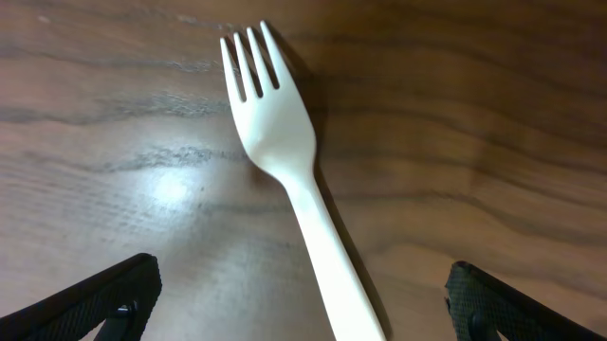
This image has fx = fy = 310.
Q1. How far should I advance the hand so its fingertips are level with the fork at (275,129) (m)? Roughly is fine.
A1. 0.03

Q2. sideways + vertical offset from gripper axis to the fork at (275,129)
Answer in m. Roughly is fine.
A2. left: 0.01 and up: 0.04

